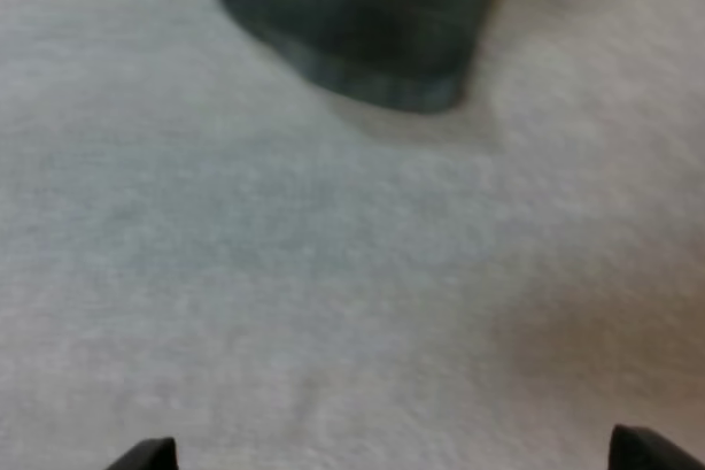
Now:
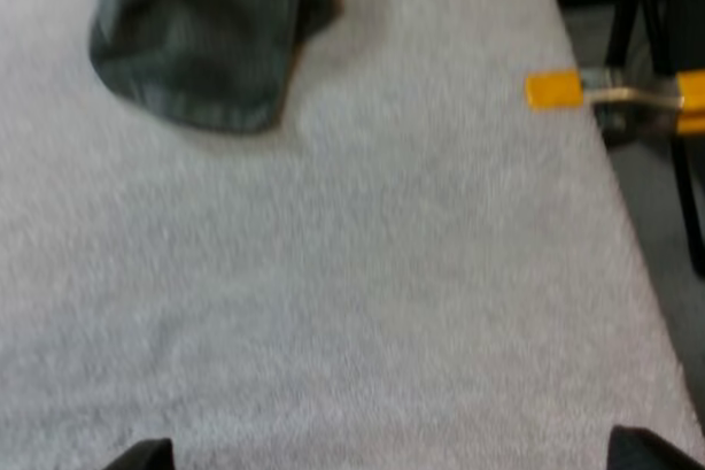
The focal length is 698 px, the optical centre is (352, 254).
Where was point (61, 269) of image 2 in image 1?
[183, 282]
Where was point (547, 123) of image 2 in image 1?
out of view
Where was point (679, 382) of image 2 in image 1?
out of view
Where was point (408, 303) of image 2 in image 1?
[634, 401]
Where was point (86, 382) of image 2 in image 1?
[218, 438]
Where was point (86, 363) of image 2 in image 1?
[218, 413]
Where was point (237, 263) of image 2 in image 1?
[399, 305]
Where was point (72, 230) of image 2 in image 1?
[194, 228]
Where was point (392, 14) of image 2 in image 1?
out of view
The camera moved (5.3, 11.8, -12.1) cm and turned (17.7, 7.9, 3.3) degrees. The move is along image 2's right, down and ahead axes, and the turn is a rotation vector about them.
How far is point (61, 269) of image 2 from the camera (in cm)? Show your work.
Match in image 1: (183, 282)
Lens distortion: small
With the camera's turn undone = (183, 282) rotated by (-17.7, -7.9, -3.3) degrees = (70, 529)
Shift in y = 529 - 269 = 260 px
Pixels from centre = 529 - 254 = 275 px
Depth = (focal length * move down - pixels from centre * move ahead) / shift = (698 * 11.8 - 275 * (-12.1)) / 260 = (8236.4 - (-3327.5)) / 260 = 11563.9 / 260 = 44.5 cm
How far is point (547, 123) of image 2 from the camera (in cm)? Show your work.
Match in image 1: out of view, so can't triangulate
Estimated depth ~ 44.4 cm
